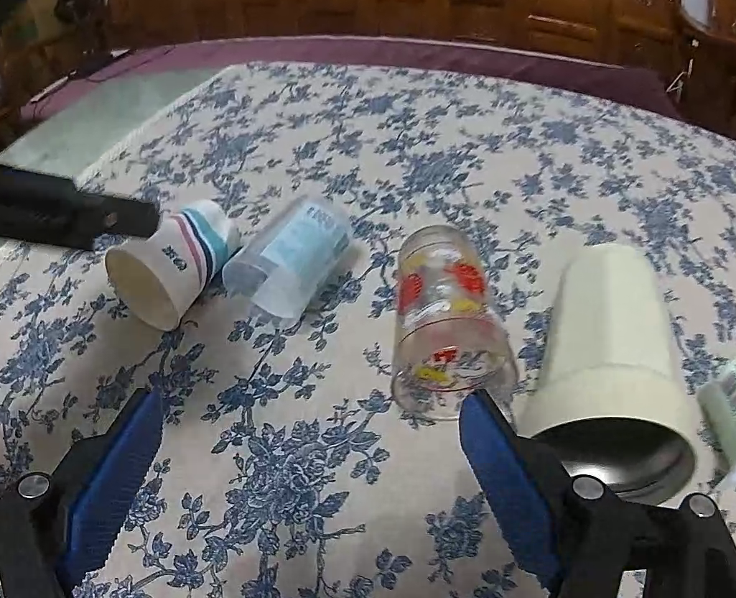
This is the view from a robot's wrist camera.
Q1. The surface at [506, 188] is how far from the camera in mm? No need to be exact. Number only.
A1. 390

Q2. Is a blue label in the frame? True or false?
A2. True.

